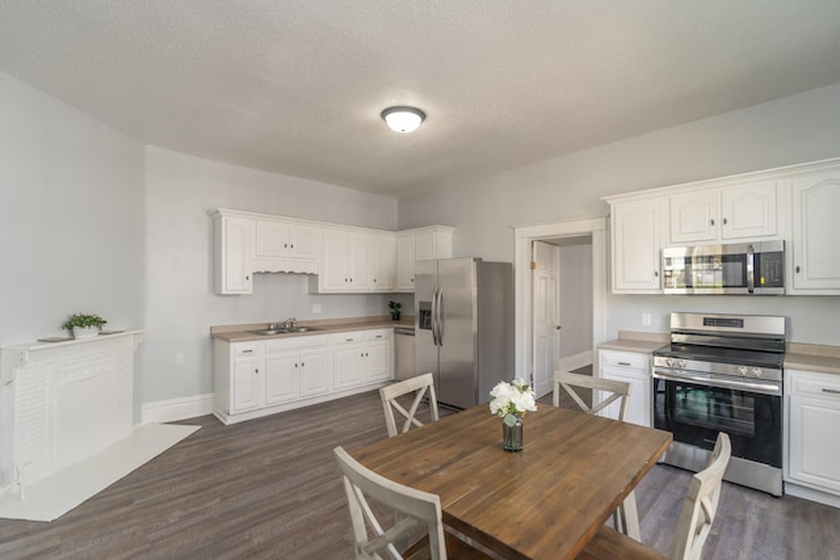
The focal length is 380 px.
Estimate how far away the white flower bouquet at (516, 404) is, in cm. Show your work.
Edge pixels: (488, 403), (536, 403)
Real span ≈ 20.1 cm
Apparent span = 536 - 488 = 48 px
Distance = focal length × real span / apparent span = 380 × 20.1 / 48 = 159.1 cm
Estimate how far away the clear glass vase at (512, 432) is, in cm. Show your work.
Edge pixels: (512, 414), (512, 451)
Real span ≈ 16.3 cm
Apparent span = 451 - 414 = 37 px
Distance = focal length × real span / apparent span = 380 × 16.3 / 37 = 167.4 cm
